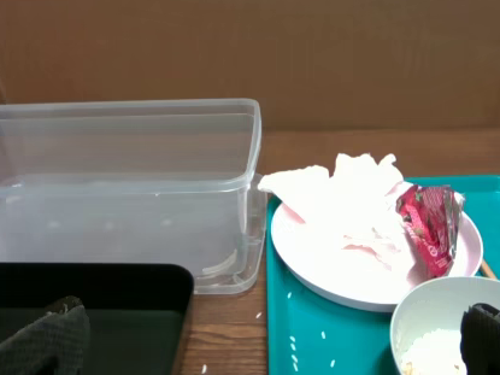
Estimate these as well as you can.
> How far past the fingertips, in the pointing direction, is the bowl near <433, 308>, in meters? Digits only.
0.132
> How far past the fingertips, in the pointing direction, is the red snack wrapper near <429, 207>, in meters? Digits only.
0.252
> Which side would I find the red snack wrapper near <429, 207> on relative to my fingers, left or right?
right
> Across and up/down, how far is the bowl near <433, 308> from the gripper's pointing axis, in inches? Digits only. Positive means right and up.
[4.2, -4.9]
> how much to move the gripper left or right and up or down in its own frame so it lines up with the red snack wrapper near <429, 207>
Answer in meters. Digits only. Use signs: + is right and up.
[0.145, -0.115]
